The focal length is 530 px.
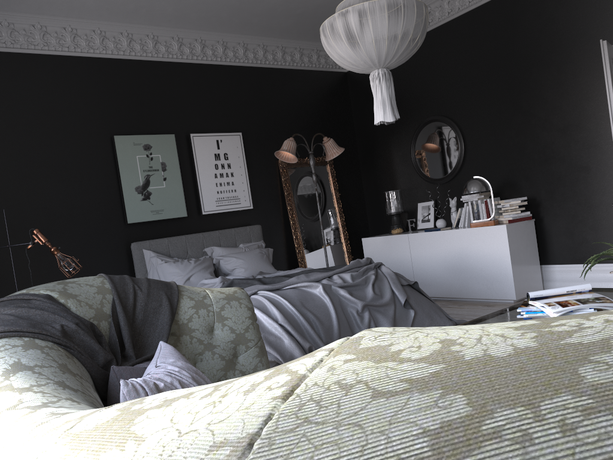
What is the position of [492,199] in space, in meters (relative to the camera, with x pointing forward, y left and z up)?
(6.10, -2.14, 0.48)

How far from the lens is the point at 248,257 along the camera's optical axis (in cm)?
649

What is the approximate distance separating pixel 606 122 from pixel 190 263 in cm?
472

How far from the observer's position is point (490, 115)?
6532 mm

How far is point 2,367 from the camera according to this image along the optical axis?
1.33m

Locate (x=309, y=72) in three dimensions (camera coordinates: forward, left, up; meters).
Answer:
(8.08, -0.05, 2.56)

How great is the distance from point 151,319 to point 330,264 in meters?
5.68

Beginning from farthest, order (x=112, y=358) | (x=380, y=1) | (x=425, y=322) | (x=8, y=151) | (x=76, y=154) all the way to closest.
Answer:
1. (x=76, y=154)
2. (x=8, y=151)
3. (x=425, y=322)
4. (x=380, y=1)
5. (x=112, y=358)

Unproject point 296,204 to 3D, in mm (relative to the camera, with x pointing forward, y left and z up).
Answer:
(7692, 152, 523)

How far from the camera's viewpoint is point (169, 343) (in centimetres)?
237

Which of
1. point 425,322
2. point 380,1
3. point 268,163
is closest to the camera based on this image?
point 380,1

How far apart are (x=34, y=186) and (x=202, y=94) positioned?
2411 mm

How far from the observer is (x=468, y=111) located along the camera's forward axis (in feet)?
22.2

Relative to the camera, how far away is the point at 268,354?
159 inches

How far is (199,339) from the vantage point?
244 cm

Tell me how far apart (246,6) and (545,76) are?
356 cm

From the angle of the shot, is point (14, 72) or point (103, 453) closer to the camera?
point (103, 453)

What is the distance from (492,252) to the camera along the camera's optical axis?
6013 mm

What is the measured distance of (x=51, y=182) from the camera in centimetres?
590

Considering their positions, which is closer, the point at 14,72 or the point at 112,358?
the point at 112,358

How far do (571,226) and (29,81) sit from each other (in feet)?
20.3

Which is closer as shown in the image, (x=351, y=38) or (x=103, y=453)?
(x=103, y=453)

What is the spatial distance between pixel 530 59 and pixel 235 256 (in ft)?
13.5
